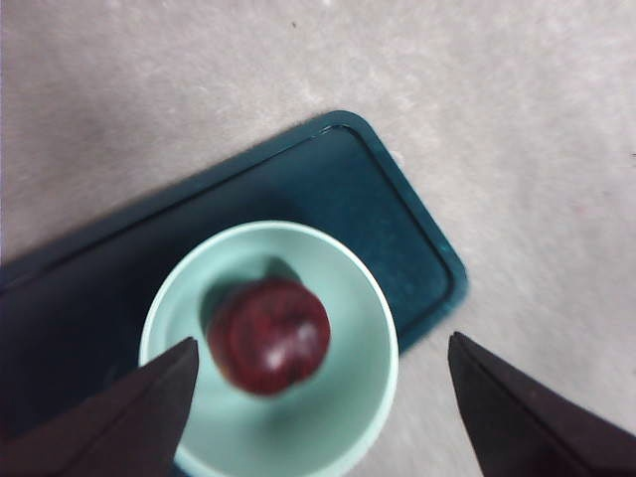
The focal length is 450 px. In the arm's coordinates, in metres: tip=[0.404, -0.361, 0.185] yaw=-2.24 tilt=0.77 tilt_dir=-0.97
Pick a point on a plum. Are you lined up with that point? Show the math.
Plum: at (268, 330)
Spot straight below the gripper: (269, 376)
Offset right in the image ≈ -0.002 m
Offset up in the image ≈ 0.022 m
Image right, in the arm's axes = (cos(yaw), sin(yaw)) = (cos(-2.24), sin(-2.24)) = (-0.620, -0.784)
Image up, in the arm's axes = (-sin(yaw), cos(yaw)) = (0.784, -0.620)
Move = offset right * image right + offset up * image up = -0.002 * (-0.620, -0.784) + 0.022 * (0.784, -0.620) = (0.018, -0.012) m
Target = tip + move = (0.404, -0.361) + (0.018, -0.012) = (0.422, -0.373) m
Distance to move = sqrt(0.018^2 + (-0.012)^2) = 0.022 m
Lined up (within 0.02 m)? 0.022 >= 0.02, so no
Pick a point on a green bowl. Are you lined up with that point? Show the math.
Green bowl: at (316, 427)
Spot straight below the gripper: (269, 376)
Offset right in the image ≈ 0.029 m
Offset up in the image ≈ -0.023 m
Image right, in the arm's axes = (cos(yaw), sin(yaw)) = (cos(-2.24), sin(-2.24)) = (-0.620, -0.784)
Image up, in the arm's axes = (-sin(yaw), cos(yaw)) = (0.784, -0.620)
Move = offset right * image right + offset up * image up = 0.029 * (-0.620, -0.784) + (-0.023) * (0.784, -0.620) = (-0.036, -0.008) m
Target = tip + move = (0.404, -0.361) + (-0.036, -0.008) = (0.368, -0.369) m
Distance to move = sqrt((-0.036)^2 + (-0.008)^2) = 0.037 m
Lined up (within 0.02 m)? 0.037 >= 0.02, so no
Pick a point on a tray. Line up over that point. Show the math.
Tray: at (76, 298)
Spot straight below the gripper: (269, 376)
Offset right in the image ≈ -0.098 m
Offset up in the image ≈ 0.042 m
Image right, in the arm's axes = (cos(yaw), sin(yaw)) = (cos(-2.24), sin(-2.24)) = (-0.620, -0.784)
Image up, in the arm's axes = (-sin(yaw), cos(yaw)) = (0.784, -0.620)
Move = offset right * image right + offset up * image up = -0.098 * (-0.620, -0.784) + 0.042 * (0.784, -0.620) = (0.094, 0.051) m
Target = tip + move = (0.404, -0.361) + (0.094, 0.051) = (0.498, -0.310) m
Distance to move = sqrt(0.094^2 + 0.051^2) = 0.107 m
Lined up before moving (within 0.02 m)? 0.107 >= 0.02, so no
